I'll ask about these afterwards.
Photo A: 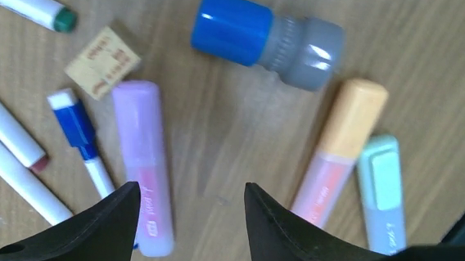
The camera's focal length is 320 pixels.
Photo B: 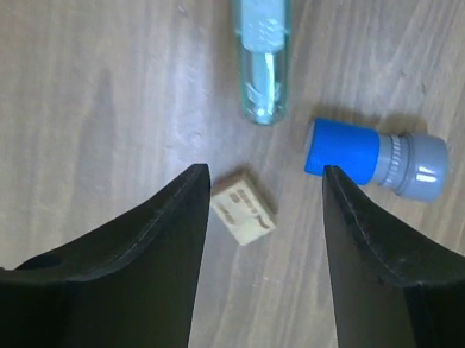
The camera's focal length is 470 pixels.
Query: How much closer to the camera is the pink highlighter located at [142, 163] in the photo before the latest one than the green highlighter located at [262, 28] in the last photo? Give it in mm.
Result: 30 millimeters
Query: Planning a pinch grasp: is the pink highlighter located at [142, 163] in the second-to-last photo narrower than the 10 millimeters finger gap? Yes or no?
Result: no
